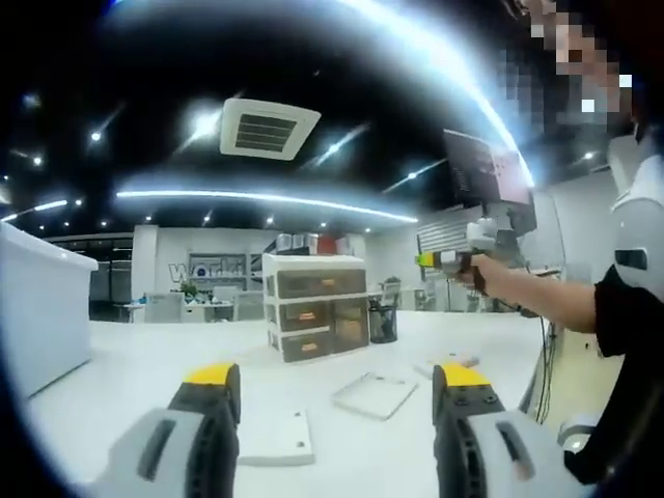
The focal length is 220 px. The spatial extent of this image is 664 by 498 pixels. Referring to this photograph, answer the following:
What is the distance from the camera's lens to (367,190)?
4.019 metres

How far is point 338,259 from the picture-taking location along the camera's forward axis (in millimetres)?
526

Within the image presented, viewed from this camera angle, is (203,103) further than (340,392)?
Yes

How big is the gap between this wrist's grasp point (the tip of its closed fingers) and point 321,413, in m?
0.188

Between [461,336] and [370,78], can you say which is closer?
[461,336]

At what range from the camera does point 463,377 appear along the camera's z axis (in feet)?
0.245

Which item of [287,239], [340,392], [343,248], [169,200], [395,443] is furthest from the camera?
[343,248]

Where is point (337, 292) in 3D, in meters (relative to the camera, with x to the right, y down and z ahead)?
(0.004, 0.067, 0.506)

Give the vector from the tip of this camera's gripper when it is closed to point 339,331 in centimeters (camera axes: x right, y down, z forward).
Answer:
(1.1, 11.1, 37.7)

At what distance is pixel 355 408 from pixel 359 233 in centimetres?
611.4

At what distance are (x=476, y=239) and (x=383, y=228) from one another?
5.698m

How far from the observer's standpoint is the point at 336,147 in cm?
270.5

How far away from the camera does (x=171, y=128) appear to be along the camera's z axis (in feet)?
5.415

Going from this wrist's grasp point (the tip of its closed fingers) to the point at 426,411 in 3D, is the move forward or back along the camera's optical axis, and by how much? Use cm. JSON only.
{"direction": "forward", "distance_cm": 8.9}

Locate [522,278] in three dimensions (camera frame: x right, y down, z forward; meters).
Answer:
(0.356, 0.029, 0.304)

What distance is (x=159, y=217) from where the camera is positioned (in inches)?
152.10

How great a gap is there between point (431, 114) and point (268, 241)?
15.458 feet

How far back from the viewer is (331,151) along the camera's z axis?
2.797m

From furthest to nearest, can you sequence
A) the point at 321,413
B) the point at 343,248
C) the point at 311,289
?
the point at 343,248, the point at 311,289, the point at 321,413

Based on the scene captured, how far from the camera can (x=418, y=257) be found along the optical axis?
1.503ft

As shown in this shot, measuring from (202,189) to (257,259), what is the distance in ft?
7.725

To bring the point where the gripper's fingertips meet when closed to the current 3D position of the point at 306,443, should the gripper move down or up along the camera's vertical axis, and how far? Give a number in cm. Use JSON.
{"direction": "down", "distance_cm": 12.3}

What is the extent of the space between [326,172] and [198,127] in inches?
83.29

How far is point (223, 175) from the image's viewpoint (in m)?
2.985

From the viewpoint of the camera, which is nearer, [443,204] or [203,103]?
[203,103]

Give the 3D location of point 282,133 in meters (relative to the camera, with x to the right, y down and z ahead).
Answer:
(-0.554, -1.352, 1.934)

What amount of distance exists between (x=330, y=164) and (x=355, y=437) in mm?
3391
